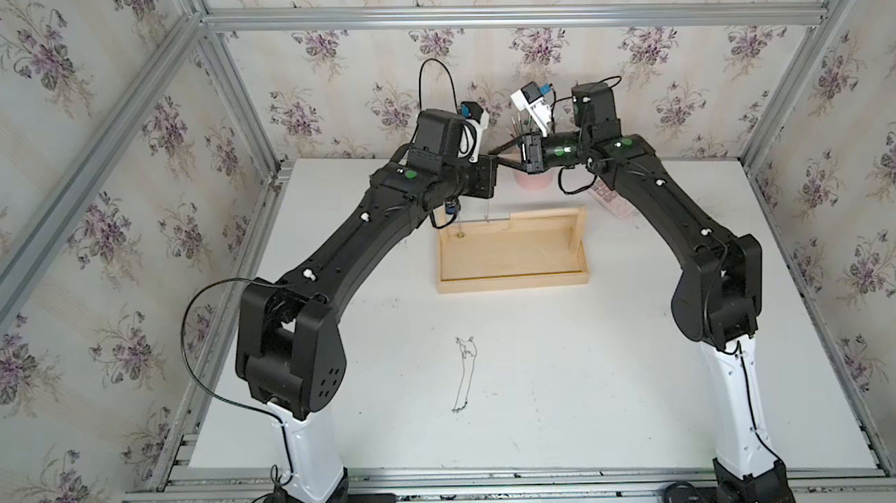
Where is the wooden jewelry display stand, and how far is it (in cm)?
(547, 250), 106.3 cm
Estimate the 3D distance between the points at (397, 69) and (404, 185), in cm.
53.3
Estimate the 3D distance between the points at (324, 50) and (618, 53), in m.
0.615
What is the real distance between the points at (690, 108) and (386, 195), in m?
0.841
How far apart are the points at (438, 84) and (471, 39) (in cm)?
13.4
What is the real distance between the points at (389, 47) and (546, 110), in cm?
41.4
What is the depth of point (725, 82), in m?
1.119
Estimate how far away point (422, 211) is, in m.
0.620
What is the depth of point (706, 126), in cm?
121.0
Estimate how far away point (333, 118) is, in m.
1.170
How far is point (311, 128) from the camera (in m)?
1.184
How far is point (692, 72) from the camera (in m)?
1.107
